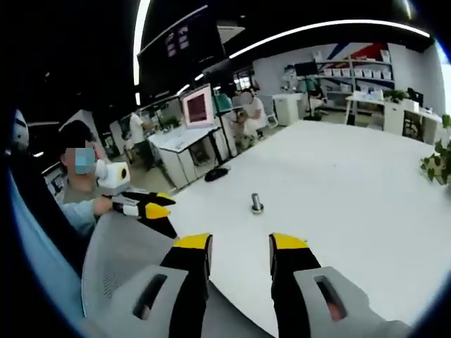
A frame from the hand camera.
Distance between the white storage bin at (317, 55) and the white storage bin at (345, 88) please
About 158.4 cm.
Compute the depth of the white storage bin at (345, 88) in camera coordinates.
About 346.9 cm.
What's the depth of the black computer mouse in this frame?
About 66.9 cm.
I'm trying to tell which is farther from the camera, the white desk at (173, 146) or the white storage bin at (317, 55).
The white storage bin.
